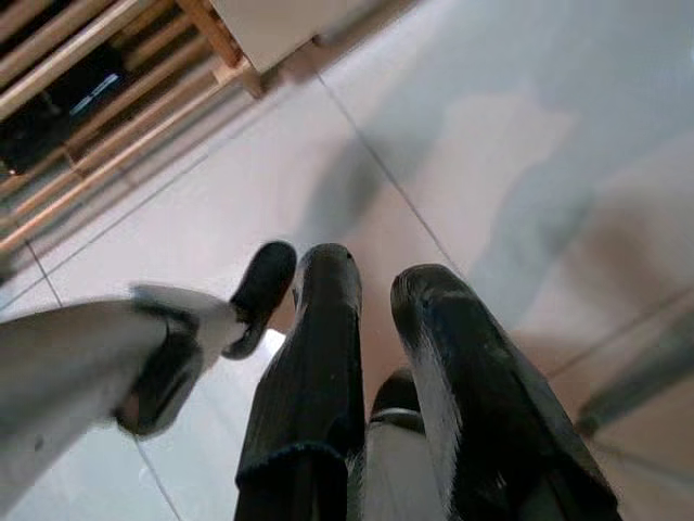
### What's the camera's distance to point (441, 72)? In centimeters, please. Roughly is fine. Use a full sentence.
Along the camera's viewing axis, point (441, 72) is 67cm out.

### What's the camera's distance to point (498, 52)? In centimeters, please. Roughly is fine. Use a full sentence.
Along the camera's viewing axis, point (498, 52) is 66cm out.

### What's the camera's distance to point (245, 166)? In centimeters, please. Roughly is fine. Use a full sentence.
Along the camera's viewing axis, point (245, 166) is 70cm out.

